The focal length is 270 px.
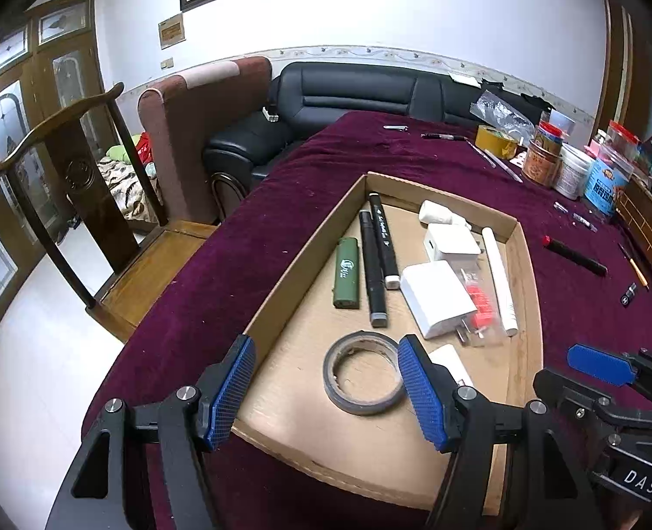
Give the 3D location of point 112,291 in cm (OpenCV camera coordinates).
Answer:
(-59.3, 6.9, 55.9)

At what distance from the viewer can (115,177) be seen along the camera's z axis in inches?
51.45

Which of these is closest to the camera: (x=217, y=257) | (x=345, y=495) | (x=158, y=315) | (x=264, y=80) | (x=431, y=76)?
(x=345, y=495)

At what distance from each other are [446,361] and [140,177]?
86.1 centimetres

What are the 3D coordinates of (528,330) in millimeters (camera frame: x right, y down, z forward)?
(170, 54, 171)

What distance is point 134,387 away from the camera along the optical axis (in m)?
0.155

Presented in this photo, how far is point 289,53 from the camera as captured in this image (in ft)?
4.441

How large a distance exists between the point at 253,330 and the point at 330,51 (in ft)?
5.917

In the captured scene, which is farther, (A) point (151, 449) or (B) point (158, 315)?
(B) point (158, 315)

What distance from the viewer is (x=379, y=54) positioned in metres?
1.237

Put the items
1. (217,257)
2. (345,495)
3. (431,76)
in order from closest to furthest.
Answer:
(345,495) → (217,257) → (431,76)

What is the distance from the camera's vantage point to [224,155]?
1143mm

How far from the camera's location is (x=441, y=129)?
57.9 centimetres

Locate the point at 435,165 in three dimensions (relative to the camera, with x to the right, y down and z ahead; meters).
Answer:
(0.192, -0.177, 0.419)

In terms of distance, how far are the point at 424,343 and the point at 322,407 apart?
92mm

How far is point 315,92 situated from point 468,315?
1.541m

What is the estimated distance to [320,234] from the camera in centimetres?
23.8

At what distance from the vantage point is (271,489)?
0.119 metres

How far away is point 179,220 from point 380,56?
148.4cm

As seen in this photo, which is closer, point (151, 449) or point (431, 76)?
point (151, 449)

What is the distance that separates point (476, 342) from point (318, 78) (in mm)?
1577

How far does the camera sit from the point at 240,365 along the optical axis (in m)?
0.092

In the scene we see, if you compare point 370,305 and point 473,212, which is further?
point 473,212
